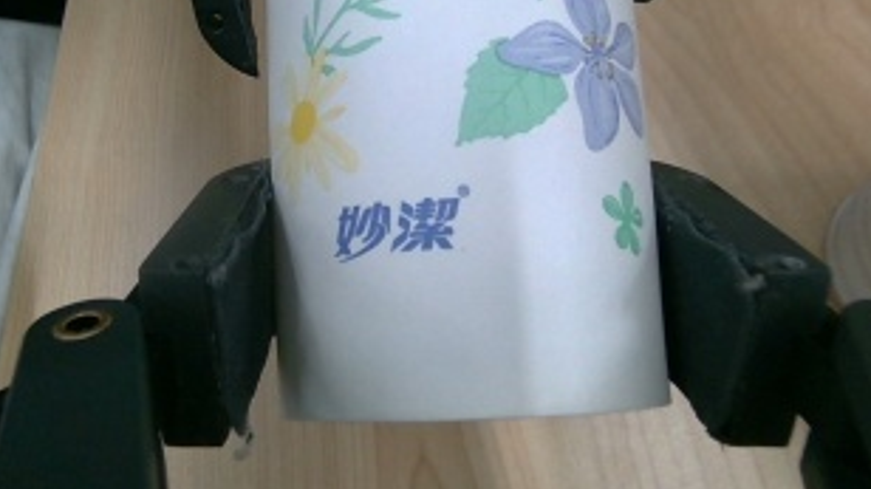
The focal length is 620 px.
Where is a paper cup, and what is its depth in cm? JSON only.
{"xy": [459, 159], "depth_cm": 7.0}
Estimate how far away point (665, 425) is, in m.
0.17
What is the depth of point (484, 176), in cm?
7.0
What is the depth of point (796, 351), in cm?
6.6
